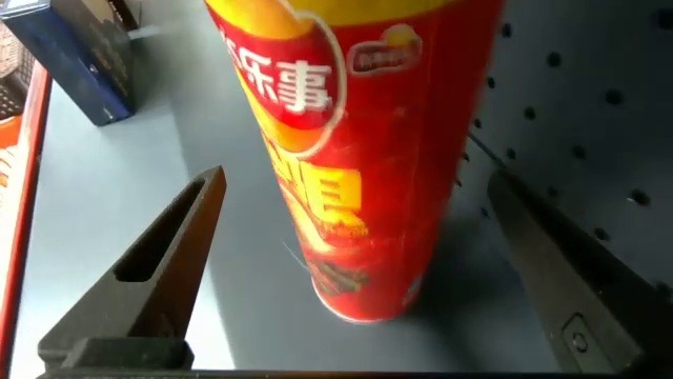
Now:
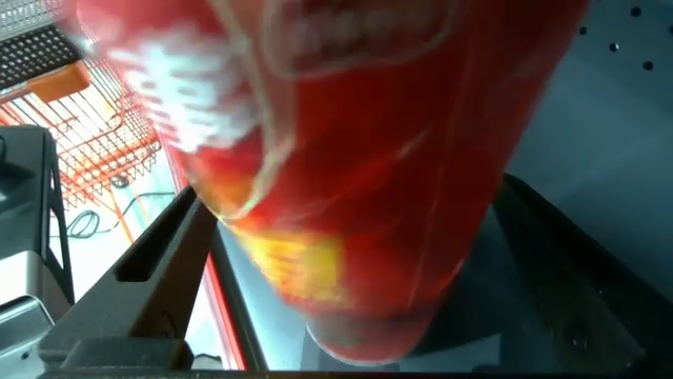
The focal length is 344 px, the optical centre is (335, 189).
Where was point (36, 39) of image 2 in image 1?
out of view
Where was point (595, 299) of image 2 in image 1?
on the gripper
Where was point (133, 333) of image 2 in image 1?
on the gripper
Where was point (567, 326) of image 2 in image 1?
on the gripper
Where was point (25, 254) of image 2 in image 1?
out of view
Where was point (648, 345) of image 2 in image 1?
on the gripper
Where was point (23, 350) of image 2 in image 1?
out of view
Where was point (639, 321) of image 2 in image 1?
on the gripper
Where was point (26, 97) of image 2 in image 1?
out of view
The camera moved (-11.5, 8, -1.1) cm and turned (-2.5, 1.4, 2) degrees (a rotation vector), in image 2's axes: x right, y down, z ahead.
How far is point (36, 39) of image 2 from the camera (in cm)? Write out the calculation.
Same point in image 1: out of view, so can't triangulate
Depth by eye ≈ 52.3 cm
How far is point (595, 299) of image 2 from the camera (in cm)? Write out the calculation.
Same point in image 1: it moves with the camera, so can't triangulate
Depth by eye ≈ 7.2 cm
